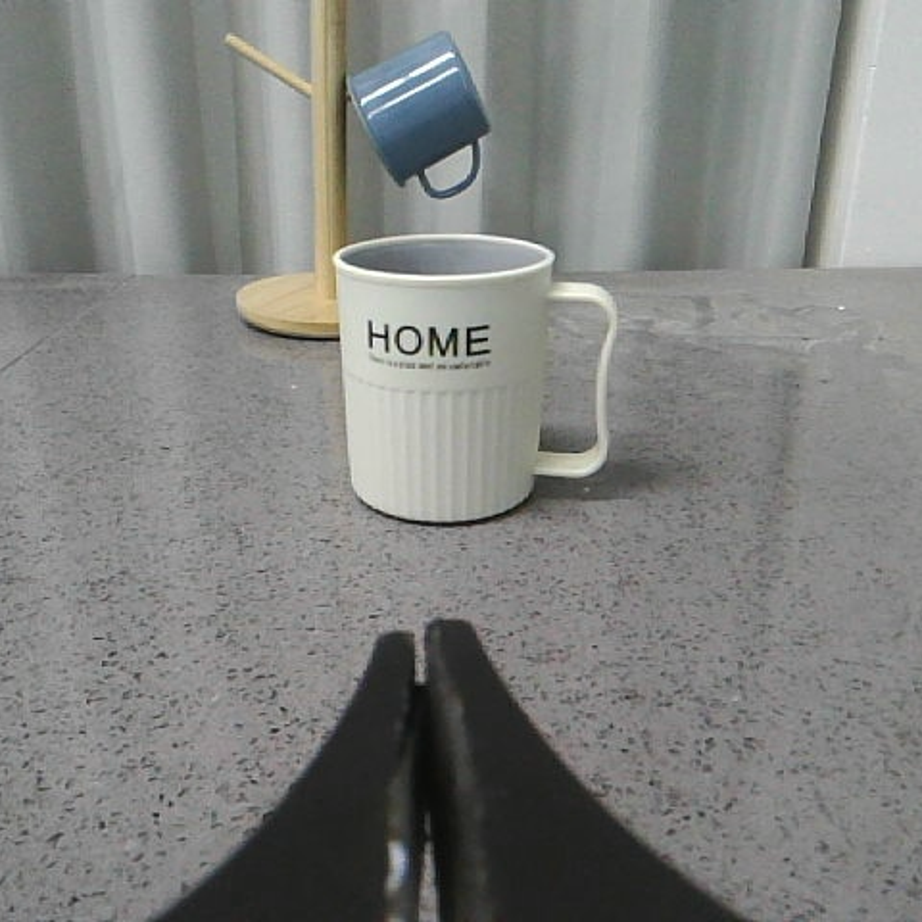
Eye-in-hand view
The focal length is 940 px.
(1) To line up the gripper with the mug handle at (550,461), which way, left or right, should the gripper be moved in the camera's view?
Solution: right
(2) Trimming the image upward from its lower edge, which of the cup or the mug handle is the first to be trimmed off?
Solution: the mug handle
